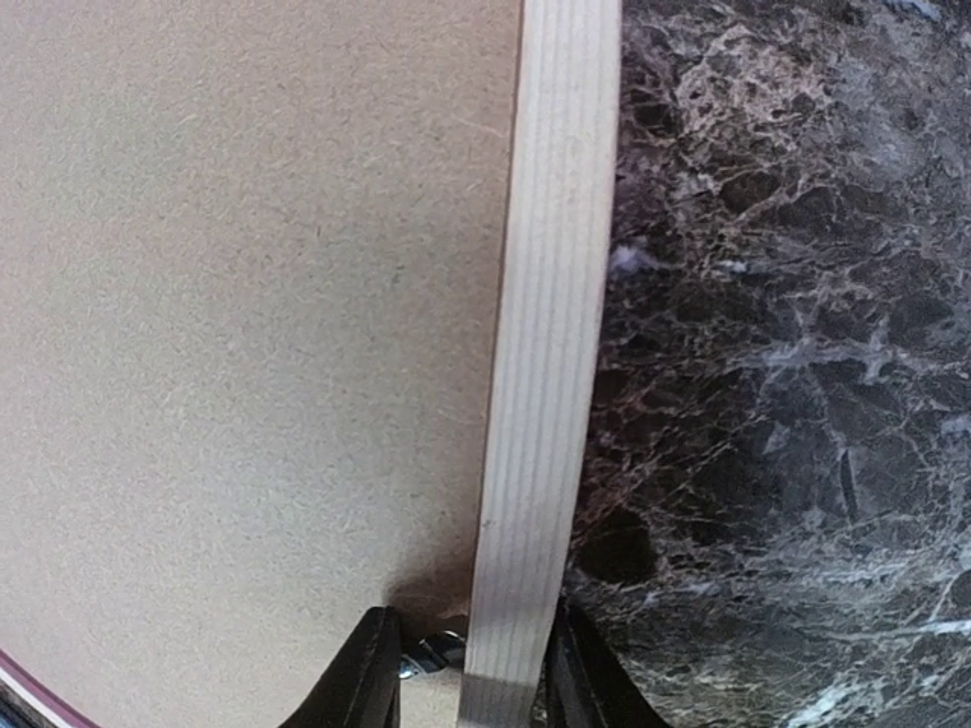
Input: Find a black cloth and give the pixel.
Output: No black cloth in view, so I can't say.
